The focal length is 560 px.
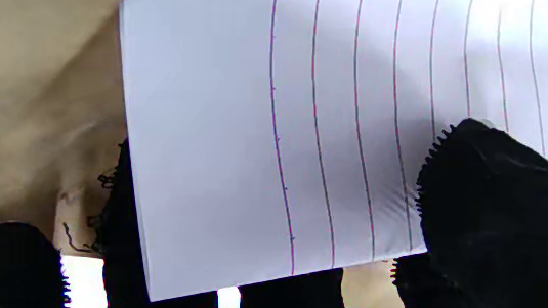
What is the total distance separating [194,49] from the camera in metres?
0.097

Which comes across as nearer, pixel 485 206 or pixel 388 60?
pixel 485 206

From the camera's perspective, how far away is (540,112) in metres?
0.125

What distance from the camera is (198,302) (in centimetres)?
9.6

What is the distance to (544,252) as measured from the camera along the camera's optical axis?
0.213 ft

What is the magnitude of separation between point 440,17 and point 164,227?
7.0cm

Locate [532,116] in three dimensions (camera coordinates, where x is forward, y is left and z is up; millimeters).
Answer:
(124, -58, 8)

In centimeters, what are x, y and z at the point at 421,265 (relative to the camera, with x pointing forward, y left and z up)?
(10.8, -2.9, -2.2)

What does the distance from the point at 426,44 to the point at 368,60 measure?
0.052 ft

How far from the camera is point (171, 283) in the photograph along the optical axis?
0.091 meters

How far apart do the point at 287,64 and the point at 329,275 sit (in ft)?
0.127

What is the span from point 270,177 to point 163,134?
19 mm

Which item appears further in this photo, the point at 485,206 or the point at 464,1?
the point at 464,1

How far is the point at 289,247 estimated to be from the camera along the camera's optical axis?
9.6 cm

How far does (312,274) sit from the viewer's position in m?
0.101

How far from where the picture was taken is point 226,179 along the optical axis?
9.3 cm

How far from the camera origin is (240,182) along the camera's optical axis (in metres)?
0.093

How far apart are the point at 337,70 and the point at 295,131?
14 millimetres

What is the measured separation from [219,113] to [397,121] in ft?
0.110

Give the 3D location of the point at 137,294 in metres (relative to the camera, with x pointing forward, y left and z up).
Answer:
(0.094, 0.023, -0.024)
